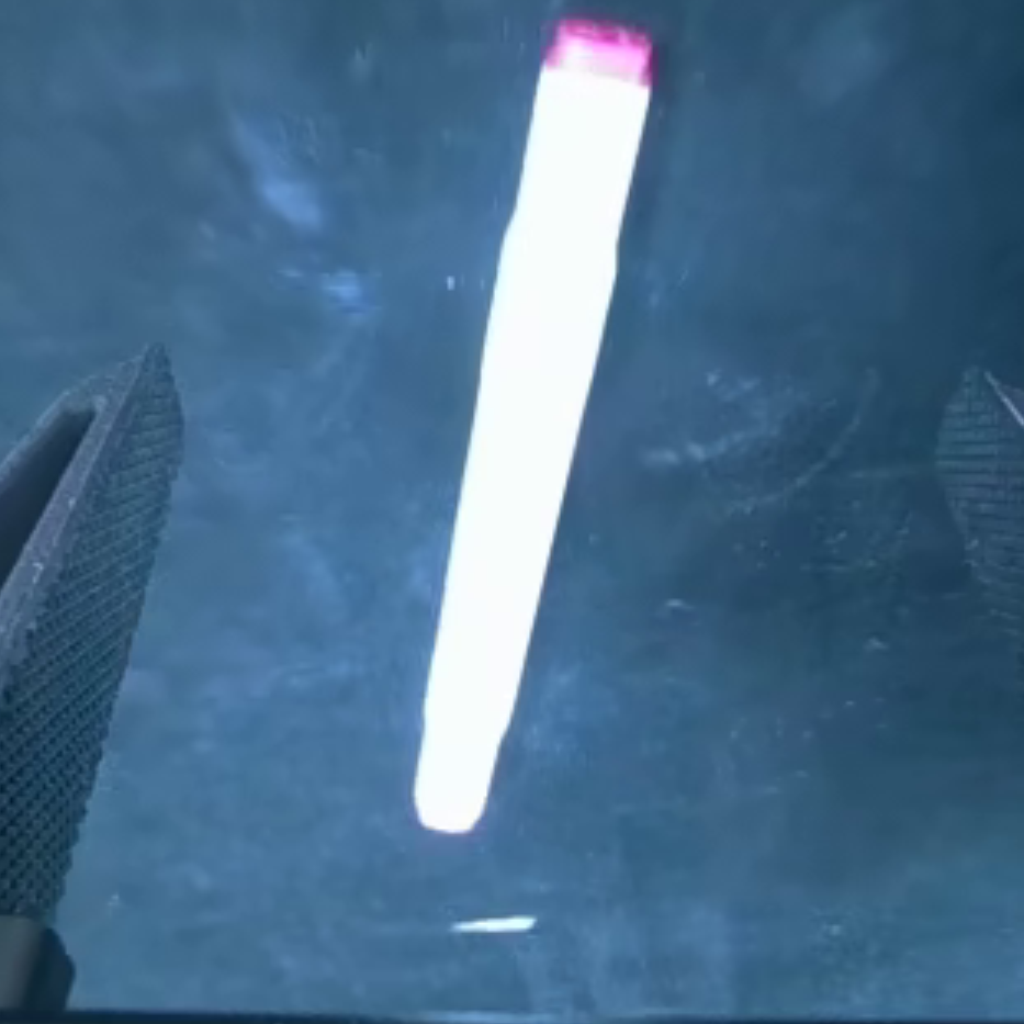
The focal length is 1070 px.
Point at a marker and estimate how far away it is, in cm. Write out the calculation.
Pixel: (528, 413)
Endpoints: (471, 416), (578, 438)
Apparent size = √((578 − 471)² + (438 − 416)²) = 109 px
True size ≈ 1.7 cm
Depth = focal length × true size ÷ apparent size = 1070 × 1.7 ÷ 109 = 16.7 cm
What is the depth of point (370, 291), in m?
0.166
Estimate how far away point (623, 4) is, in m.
0.141
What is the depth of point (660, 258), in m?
0.161
